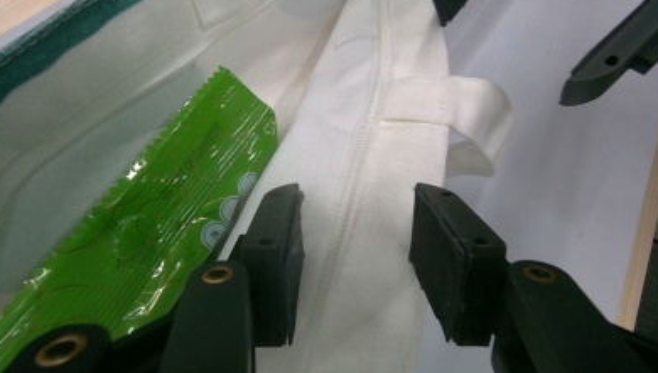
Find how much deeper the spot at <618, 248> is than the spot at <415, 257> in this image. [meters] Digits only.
0.174
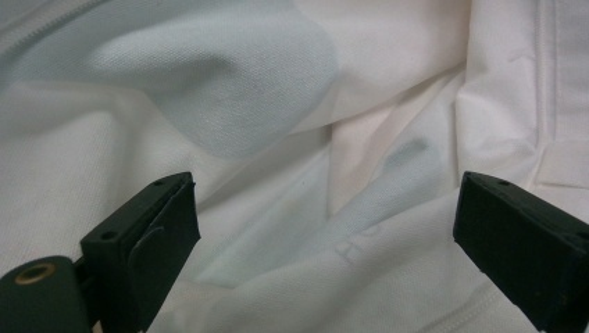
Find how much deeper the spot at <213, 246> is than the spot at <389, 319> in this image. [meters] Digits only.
0.047
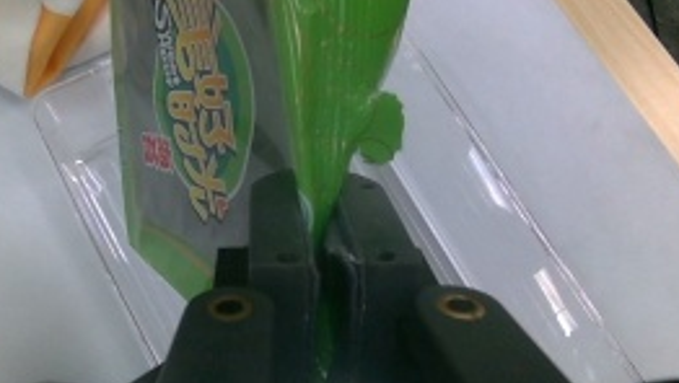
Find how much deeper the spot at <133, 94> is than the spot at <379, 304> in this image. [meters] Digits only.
0.098
